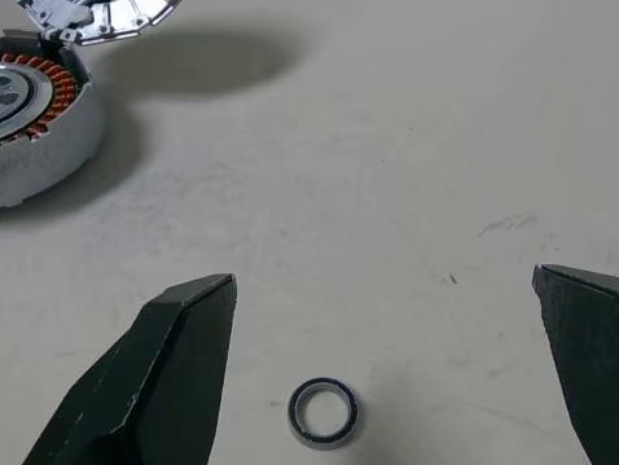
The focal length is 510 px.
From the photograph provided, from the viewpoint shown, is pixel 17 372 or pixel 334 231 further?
pixel 334 231

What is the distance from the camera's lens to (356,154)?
0.208 metres

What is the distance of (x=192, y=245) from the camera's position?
17.8 cm

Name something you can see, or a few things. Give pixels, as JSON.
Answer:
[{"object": "small silvery metal ring", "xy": [324, 413]}]

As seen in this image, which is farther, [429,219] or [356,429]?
[429,219]

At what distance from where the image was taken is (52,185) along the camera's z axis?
20.0cm

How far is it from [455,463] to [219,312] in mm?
79

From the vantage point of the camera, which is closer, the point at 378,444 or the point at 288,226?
the point at 378,444

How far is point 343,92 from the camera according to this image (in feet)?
0.767

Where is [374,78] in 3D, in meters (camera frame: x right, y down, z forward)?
(0.031, -0.073, 0.242)

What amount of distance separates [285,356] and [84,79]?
14.4cm

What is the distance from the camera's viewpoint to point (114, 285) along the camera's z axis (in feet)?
0.548

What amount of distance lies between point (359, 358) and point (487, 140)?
115 mm

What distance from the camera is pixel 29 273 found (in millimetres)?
170

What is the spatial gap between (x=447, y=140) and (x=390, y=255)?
6.7cm

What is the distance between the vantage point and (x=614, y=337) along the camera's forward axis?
0.076 meters

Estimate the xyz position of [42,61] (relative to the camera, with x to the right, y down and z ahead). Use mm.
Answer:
(-115, -74, 223)

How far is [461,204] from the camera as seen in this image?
189 mm
